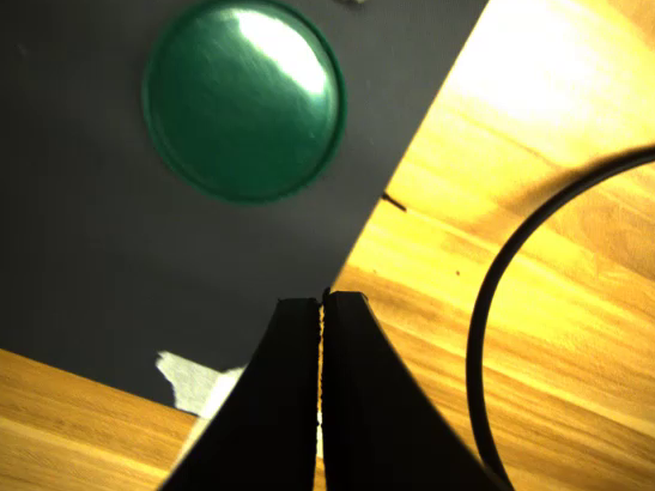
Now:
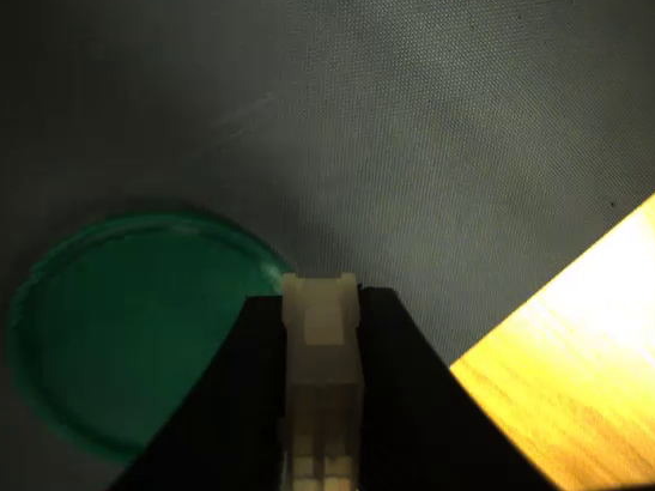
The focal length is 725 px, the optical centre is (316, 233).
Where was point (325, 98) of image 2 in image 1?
out of view
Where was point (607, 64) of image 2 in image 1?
out of view
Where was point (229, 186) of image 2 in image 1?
[295, 2]
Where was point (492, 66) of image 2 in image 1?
out of view
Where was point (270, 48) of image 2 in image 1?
out of view
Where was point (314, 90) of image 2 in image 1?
out of view
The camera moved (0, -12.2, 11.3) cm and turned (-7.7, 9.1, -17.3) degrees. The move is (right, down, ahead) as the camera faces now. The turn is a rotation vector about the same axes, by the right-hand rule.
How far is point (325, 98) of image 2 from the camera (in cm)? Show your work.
In image 1: out of view, so can't triangulate
Estimated depth ≈ 14.8 cm
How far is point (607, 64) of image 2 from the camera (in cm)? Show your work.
In image 1: out of view, so can't triangulate
Estimated depth ≈ 15.1 cm
